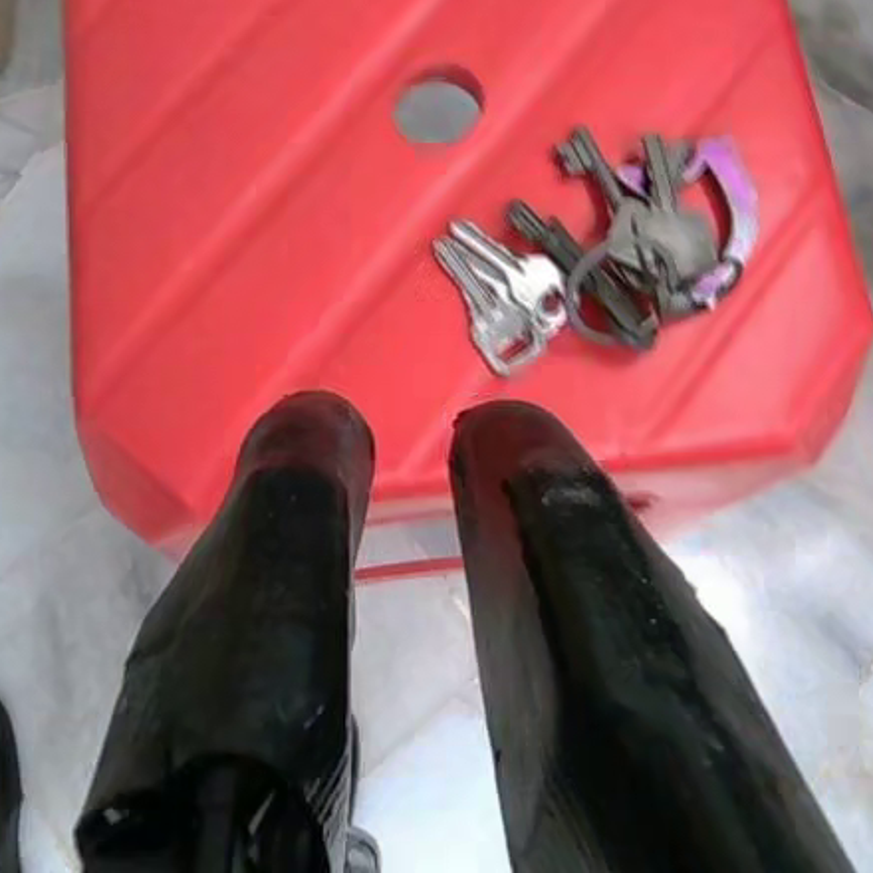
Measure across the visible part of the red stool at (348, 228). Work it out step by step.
Actual span ≈ 25.1 cm
Edges: (72, 236), (844, 216)
Span in pixels = √((844 − 72)² + (236 − 216)²) = 772 px
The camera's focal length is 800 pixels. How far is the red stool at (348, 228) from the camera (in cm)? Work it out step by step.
Depth = focal length × actual span ÷ span in pixels = 800 × 25.1 ÷ 772 = 26.0 cm
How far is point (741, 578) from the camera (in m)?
0.64
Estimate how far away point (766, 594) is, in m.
0.64
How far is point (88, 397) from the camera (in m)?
0.25
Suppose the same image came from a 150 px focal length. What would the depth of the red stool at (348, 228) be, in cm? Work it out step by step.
Depth = focal length × actual span ÷ span in pixels = 150 × 25.1 ÷ 772 = 4.9 cm
